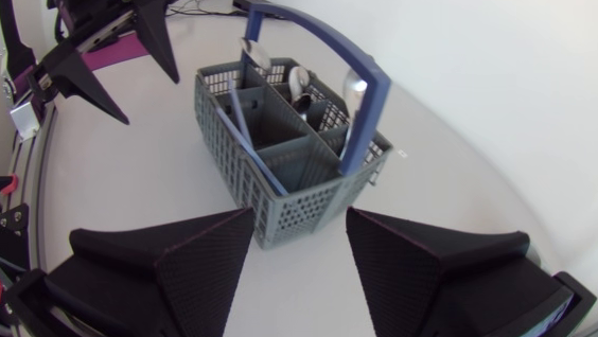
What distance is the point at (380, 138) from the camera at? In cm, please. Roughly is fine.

26 centimeters

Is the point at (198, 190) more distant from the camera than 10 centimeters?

yes

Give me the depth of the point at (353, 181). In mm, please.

224 millimeters

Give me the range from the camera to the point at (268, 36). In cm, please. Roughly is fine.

72 centimeters

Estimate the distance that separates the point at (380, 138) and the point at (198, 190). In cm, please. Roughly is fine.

23 centimeters

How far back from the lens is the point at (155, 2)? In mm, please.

139 millimeters

